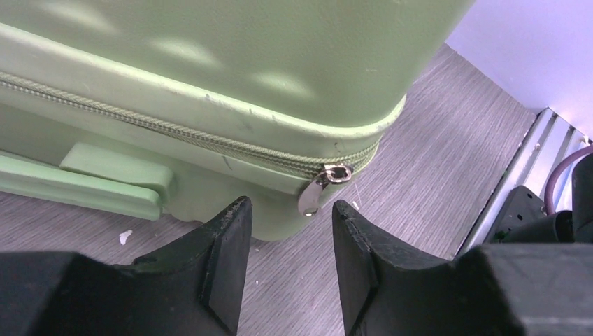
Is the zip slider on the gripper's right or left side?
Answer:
Right
